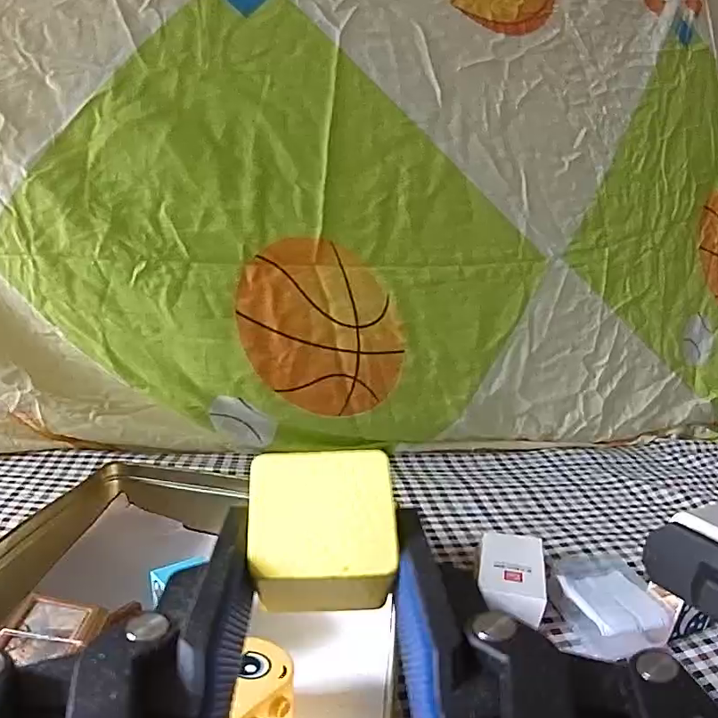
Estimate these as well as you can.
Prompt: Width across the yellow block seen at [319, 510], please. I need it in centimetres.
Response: 2.9

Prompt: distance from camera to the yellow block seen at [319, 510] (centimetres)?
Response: 10.7

